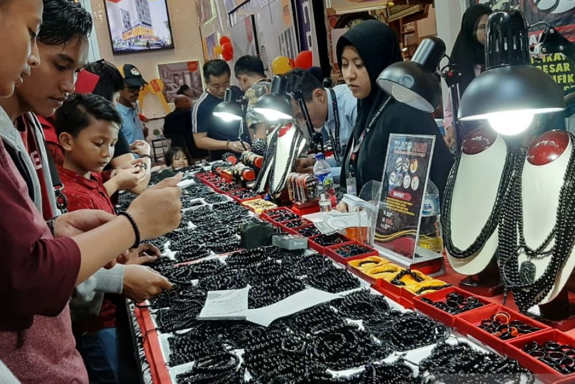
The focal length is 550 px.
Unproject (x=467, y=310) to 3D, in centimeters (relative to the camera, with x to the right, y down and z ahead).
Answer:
(51, 34, 155)

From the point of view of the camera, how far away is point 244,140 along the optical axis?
6.07 meters

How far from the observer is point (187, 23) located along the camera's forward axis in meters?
10.2

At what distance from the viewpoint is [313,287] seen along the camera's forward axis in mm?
2017

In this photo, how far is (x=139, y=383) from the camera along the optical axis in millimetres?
2066

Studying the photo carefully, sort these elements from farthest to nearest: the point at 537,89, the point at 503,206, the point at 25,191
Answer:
the point at 503,206 > the point at 537,89 > the point at 25,191

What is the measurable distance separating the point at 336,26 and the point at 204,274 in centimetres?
409

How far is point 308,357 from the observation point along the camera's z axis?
59.1 inches

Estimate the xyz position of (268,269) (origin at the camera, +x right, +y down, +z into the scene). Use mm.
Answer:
(-77, 320, 2287)

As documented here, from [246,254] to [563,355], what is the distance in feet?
4.97

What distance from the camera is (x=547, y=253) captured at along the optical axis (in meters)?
1.51

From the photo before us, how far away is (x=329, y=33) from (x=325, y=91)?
6.65 feet

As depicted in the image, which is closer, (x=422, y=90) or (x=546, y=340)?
(x=546, y=340)

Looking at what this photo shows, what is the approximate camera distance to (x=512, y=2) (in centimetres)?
261

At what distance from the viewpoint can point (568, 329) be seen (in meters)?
1.47

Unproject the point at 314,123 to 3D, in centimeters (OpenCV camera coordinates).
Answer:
(20, -50, 401)

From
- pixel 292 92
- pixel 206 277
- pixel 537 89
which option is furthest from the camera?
pixel 292 92

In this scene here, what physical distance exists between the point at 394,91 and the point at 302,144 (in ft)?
5.63

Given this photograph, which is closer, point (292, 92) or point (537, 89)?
point (537, 89)

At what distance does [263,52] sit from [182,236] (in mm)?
5305

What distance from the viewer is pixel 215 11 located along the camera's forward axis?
1022cm

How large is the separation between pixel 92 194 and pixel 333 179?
1512mm

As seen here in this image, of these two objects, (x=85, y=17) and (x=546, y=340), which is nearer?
(x=546, y=340)
